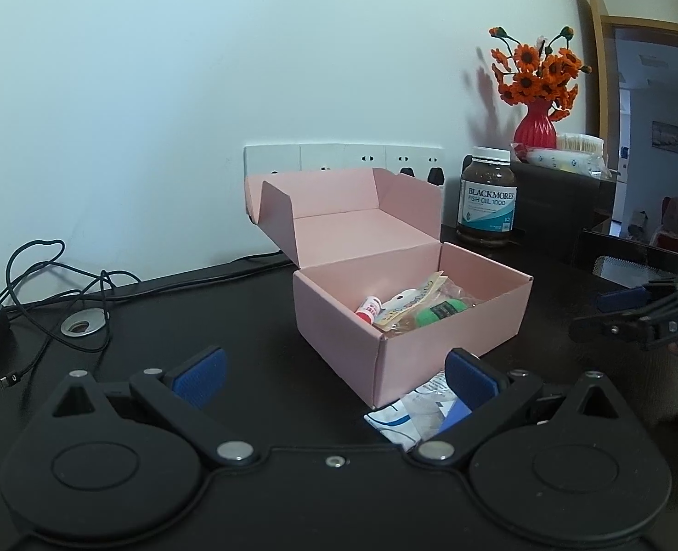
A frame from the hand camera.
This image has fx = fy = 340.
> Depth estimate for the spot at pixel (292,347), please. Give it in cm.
28.0 cm
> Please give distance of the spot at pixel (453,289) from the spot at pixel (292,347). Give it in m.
0.145 m
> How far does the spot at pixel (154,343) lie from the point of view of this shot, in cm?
27.0 cm
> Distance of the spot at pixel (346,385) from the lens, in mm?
236 mm
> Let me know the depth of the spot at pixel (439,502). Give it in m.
0.046 m
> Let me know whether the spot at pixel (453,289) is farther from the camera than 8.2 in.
Yes
